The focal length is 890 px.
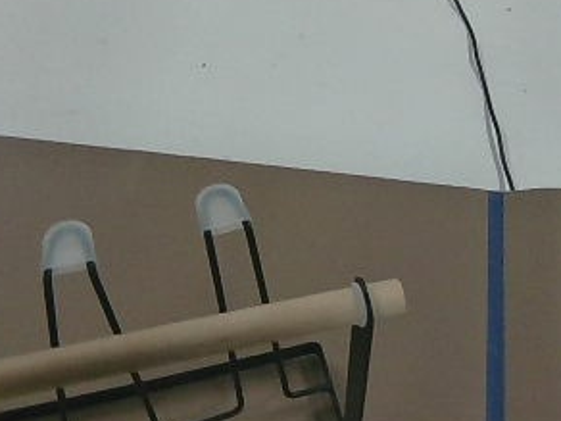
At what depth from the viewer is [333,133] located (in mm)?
736

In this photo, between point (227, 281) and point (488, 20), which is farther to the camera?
point (488, 20)

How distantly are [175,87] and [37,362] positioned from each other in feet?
1.562

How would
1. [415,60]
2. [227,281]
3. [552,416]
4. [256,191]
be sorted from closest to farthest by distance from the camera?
[552,416] < [227,281] < [256,191] < [415,60]

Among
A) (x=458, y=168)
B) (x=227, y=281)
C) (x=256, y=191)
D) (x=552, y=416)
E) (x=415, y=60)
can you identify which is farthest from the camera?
(x=415, y=60)

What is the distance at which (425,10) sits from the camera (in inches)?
32.36

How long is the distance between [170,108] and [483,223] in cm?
30.7

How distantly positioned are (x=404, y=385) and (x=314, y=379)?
50 mm

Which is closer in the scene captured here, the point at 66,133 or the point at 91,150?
the point at 91,150

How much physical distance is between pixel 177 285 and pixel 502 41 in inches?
16.49

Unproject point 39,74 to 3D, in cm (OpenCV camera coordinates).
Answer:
(-20.4, -11.7, 77.8)

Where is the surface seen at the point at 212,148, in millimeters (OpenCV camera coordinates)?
(-55, -50, 727)

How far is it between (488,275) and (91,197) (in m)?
0.251

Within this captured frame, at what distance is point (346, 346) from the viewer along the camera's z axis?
51.6 centimetres

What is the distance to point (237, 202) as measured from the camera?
38.5 cm

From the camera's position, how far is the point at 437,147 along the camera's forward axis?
2.386 feet

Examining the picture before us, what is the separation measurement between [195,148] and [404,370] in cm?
29.5

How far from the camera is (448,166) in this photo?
0.715 meters

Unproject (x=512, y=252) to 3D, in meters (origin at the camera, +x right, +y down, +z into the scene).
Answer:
(0.143, 0.027, 0.548)

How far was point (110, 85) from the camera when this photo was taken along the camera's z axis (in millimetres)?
770

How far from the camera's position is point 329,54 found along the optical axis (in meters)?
0.789

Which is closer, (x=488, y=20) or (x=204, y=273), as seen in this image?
(x=204, y=273)

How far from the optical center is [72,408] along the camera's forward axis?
0.497 m
